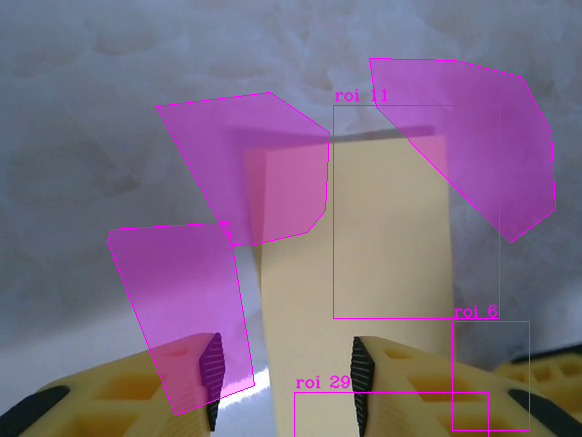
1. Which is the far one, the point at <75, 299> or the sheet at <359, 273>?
the sheet at <359, 273>
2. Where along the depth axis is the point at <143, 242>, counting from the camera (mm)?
~123 mm
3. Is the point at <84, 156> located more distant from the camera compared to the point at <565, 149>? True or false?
false
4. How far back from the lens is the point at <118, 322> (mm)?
~121 mm
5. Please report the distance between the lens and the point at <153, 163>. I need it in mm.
~123 mm
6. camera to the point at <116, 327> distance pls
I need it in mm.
~121 mm
